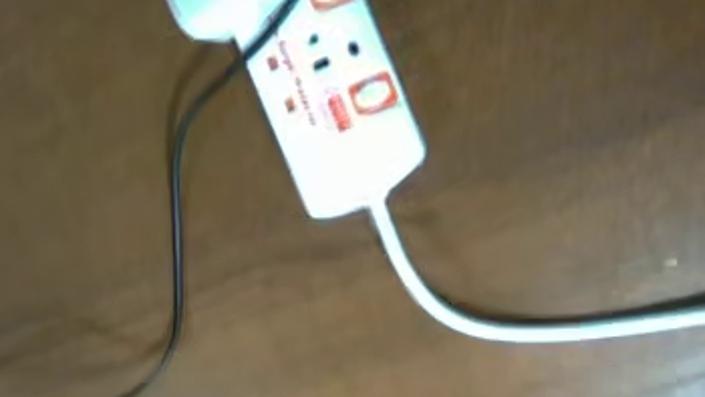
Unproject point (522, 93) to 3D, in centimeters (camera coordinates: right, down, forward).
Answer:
(8.3, -5.1, 33.6)

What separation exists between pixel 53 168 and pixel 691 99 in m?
0.347

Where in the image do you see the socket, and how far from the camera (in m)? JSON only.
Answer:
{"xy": [339, 107], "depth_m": 0.325}

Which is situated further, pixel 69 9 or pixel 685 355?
pixel 69 9

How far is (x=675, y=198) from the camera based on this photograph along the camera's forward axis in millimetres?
332

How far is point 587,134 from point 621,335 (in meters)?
0.104

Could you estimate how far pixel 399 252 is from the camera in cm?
34.8

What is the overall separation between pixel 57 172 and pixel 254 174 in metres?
0.127

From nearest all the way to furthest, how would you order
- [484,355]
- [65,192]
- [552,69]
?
[552,69] < [484,355] < [65,192]

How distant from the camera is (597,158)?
33.5 cm

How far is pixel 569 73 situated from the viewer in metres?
0.332

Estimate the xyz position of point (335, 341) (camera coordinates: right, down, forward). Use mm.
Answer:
(-10, 81, 368)

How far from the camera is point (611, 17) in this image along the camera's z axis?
32.6 cm

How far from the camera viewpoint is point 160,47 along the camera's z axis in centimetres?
36.4

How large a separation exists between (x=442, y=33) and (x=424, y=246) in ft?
0.360

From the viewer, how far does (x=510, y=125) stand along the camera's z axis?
0.339 metres

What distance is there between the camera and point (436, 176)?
348 mm
